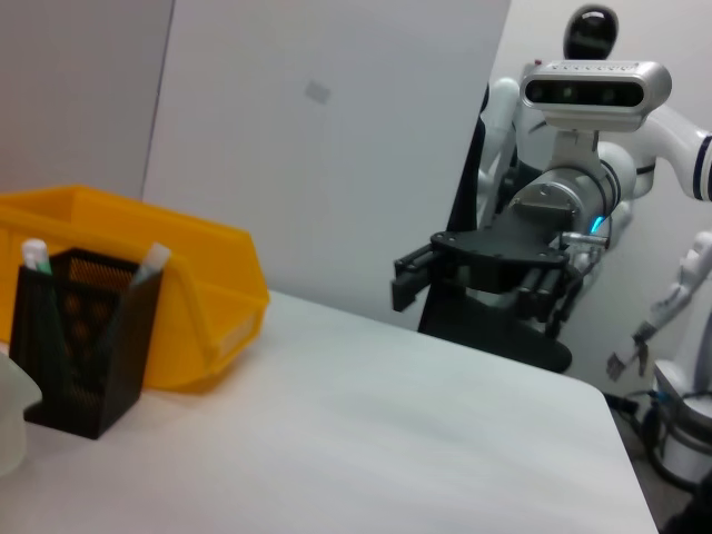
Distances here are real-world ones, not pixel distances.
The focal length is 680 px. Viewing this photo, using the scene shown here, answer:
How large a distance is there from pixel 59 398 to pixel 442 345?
0.47 meters

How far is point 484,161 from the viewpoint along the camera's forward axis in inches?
94.51

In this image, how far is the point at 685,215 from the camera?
2566 mm

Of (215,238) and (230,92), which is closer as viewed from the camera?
(215,238)

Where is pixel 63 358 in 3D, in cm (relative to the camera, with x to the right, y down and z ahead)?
(-18.9, 5.9, 45.3)

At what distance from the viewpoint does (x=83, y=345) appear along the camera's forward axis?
0.45 metres

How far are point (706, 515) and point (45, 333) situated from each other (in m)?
1.40

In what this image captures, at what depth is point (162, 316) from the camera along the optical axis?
52.0 cm

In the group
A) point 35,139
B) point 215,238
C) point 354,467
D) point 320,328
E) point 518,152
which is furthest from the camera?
point 518,152

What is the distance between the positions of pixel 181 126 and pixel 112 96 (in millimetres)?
88

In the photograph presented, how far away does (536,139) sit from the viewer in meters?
2.30

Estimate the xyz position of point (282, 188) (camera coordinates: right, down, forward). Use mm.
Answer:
(-86, -106, 878)

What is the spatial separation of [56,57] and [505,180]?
1.84 meters

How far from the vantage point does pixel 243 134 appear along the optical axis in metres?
0.87

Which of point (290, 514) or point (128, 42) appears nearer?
point (290, 514)

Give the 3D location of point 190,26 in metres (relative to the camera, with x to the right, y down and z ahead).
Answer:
(-0.194, -0.301, 0.842)

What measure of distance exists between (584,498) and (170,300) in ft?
1.18

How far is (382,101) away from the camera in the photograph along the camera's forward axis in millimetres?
832

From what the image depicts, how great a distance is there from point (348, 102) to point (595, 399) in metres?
0.45

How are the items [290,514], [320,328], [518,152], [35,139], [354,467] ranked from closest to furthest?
[290,514] < [354,467] < [320,328] < [35,139] < [518,152]

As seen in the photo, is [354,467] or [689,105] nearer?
[354,467]

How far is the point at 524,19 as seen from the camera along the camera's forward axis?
2483 mm

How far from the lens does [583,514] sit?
0.52 metres
